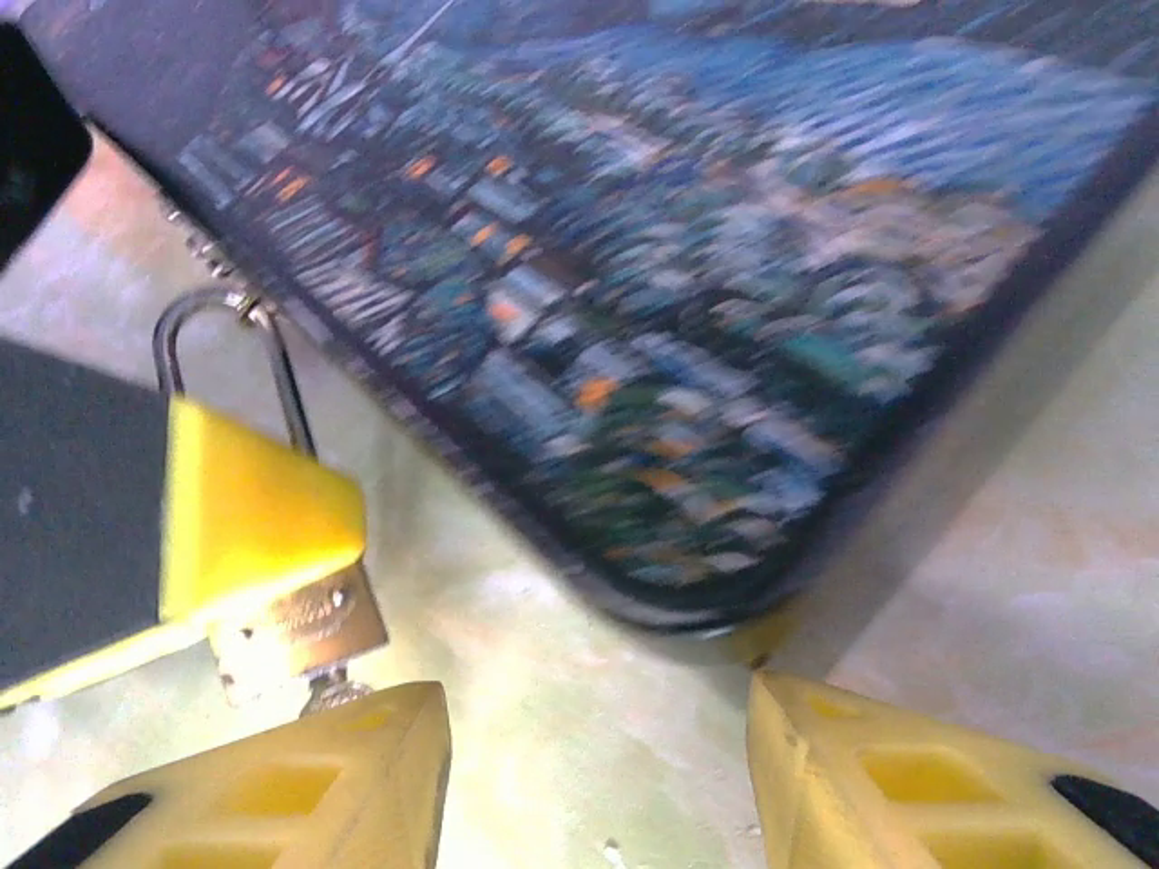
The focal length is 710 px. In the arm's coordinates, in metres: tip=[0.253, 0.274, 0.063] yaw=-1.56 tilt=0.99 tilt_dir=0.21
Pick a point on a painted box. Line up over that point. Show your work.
Painted box: pixel (689, 272)
Where the gripper would land: (680, 752)
Error right in the picture ≈ 0.023 m
Error up in the picture ≈ 0.038 m
Picture right, in the arm's axes = (cos(yaw), sin(yaw)) = (cos(-1.56), sin(-1.56)) = (0.011, -1.000)
Picture up, in the arm's axes = (-sin(yaw), cos(yaw)) = (1.000, 0.011)
Move = error right × picture right + error up × picture up = 0.023 × (0.011, -1.000) + 0.038 × (1.000, 0.011) = (0.038, -0.023) m
Goal = tip + move = (0.253, 0.274) + (0.038, -0.023) = (0.291, 0.251) m
Length of the move = √(0.038² + (-0.023)²) = 0.044 m
Lined up to begin with (within 0.02 m)? 0.044 ≥ 0.02, so no
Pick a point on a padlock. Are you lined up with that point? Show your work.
Padlock: pixel (305, 625)
Where the gripper would land: (680, 752)
Error right in the picture ≈ -0.060 m
Error up in the picture ≈ 0.021 m
Picture right, in the arm's axes = (cos(yaw), sin(yaw)) = (cos(-1.56), sin(-1.56)) = (0.011, -1.000)
Picture up, in the arm's axes = (-sin(yaw), cos(yaw)) = (1.000, 0.011)
Move = error right × picture right + error up × picture up = -0.060 × (0.011, -1.000) + 0.021 × (1.000, 0.011) = (0.020, 0.060) m
Goal = tip + move = (0.253, 0.274) + (0.020, 0.060) = (0.273, 0.334) m
Length of the move = √(0.020² + 0.060²) = 0.063 m
Lined up (within 0.02 m)? 0.063 ≥ 0.02, so no
